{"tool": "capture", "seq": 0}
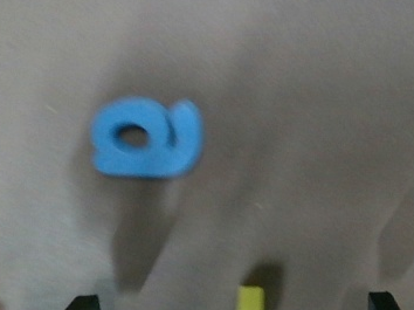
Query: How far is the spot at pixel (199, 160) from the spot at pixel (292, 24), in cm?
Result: 5.3 centimeters
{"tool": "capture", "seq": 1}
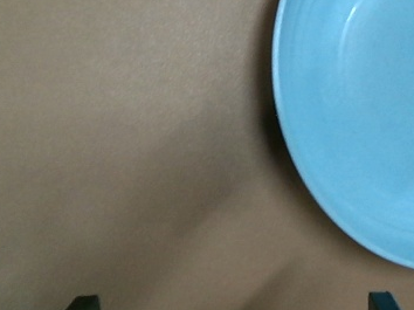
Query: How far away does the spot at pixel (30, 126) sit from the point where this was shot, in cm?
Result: 19.7 centimeters
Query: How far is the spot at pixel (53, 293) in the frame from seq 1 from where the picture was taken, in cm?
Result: 20.3 centimeters
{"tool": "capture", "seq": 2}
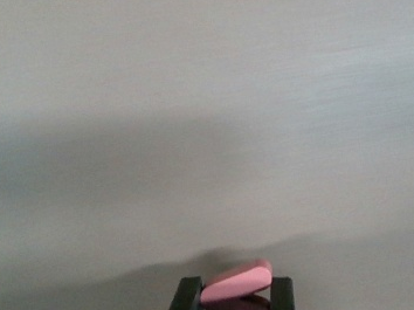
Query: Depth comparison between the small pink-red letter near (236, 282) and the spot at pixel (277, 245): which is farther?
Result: The spot at pixel (277, 245)
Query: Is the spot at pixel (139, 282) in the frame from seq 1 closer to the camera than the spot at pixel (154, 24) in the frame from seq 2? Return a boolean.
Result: False
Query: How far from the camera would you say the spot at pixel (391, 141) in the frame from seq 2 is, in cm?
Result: 18.5 centimeters
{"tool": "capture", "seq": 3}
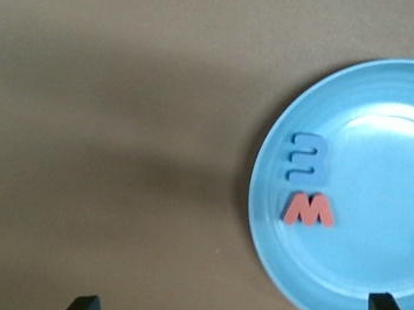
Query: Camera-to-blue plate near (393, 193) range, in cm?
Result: 31.2 centimeters
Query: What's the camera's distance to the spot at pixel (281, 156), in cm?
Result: 30.6 centimeters
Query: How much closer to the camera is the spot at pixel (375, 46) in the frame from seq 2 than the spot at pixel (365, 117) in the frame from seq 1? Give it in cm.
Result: 3.0 centimeters
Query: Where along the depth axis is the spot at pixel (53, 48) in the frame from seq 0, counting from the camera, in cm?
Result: 14.4 centimeters
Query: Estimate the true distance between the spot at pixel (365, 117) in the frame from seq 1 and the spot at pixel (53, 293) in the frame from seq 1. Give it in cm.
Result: 16.1 centimeters
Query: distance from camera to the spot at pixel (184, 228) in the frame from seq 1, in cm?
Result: 20.8 centimeters
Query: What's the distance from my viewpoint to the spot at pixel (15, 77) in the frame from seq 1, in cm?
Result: 19.5 centimeters
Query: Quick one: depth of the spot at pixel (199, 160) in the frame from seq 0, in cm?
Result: 15.0 centimeters
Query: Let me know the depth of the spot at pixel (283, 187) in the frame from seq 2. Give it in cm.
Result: 18.6 centimeters
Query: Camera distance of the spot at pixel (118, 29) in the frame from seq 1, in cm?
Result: 19.8 centimeters
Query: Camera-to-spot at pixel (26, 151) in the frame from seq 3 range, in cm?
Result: 33.4 centimeters
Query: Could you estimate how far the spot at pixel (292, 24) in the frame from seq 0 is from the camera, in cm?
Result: 13.4 centimeters
